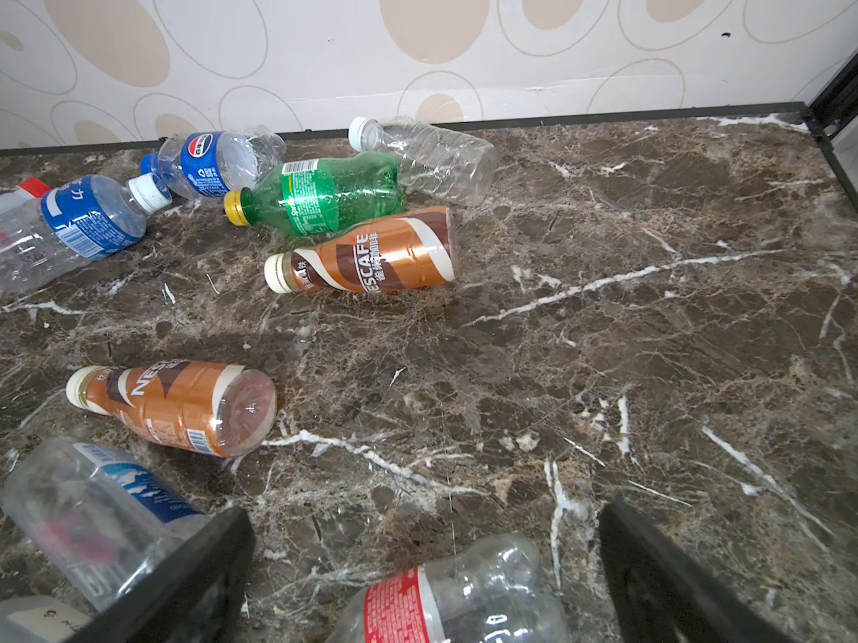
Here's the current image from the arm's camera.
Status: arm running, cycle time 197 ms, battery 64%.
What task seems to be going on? Picking up empty plastic bottles
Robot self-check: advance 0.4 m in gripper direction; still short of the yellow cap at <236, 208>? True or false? false
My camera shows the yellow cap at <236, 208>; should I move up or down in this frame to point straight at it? up
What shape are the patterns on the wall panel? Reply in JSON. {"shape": "oval"}
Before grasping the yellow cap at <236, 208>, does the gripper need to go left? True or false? true
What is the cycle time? The cycle time is 197 ms.
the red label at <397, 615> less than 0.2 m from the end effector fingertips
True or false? true
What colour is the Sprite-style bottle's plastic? The bottle's plastic is green.
